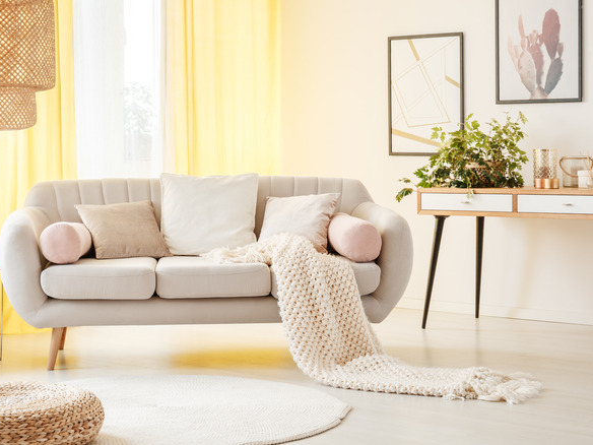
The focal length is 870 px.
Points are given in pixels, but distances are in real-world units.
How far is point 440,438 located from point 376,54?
10.4ft

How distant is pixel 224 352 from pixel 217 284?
611 mm

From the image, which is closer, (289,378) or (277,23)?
(289,378)

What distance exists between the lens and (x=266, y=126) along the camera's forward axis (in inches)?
223

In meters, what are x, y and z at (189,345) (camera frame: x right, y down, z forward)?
(-0.51, 0.58, 4.09)

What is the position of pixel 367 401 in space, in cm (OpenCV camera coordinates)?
(25, 63, 303)

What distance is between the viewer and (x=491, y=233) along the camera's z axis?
4.94 meters

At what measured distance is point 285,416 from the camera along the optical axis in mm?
2818

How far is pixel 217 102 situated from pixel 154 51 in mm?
551

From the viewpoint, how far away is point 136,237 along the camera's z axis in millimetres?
3804

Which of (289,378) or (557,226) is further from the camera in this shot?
(557,226)

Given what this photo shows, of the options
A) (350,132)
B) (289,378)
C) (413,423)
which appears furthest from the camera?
(350,132)

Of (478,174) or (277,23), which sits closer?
(478,174)

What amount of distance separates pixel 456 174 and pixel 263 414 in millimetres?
2024

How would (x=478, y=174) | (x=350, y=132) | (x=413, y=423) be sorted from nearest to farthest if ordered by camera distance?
1. (x=413, y=423)
2. (x=478, y=174)
3. (x=350, y=132)

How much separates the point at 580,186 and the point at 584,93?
0.61 metres

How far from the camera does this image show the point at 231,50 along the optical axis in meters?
5.42

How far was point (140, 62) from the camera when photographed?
4.91 metres

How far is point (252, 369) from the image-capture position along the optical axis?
141 inches

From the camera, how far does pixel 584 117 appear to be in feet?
15.0

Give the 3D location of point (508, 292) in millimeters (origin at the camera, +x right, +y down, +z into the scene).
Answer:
(1188, 390, 4874)

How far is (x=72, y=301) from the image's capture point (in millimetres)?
3403

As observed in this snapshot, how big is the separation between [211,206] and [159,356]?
720 millimetres
